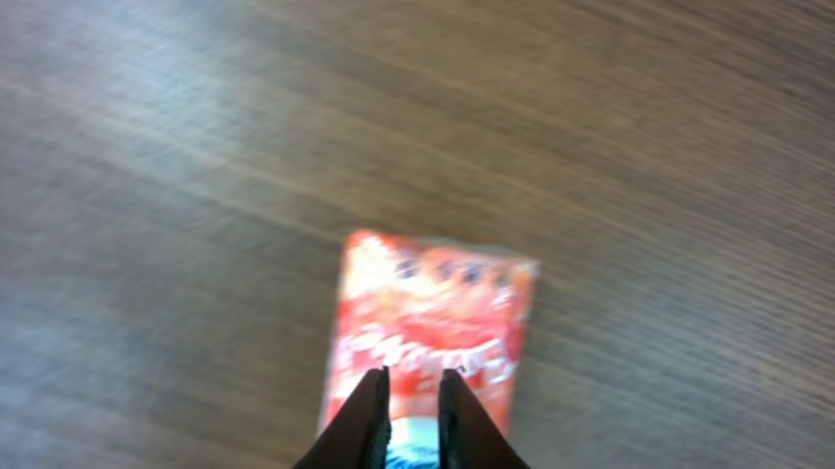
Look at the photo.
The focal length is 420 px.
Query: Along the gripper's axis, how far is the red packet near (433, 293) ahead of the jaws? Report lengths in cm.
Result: 3.0 centimetres from the fingertips.
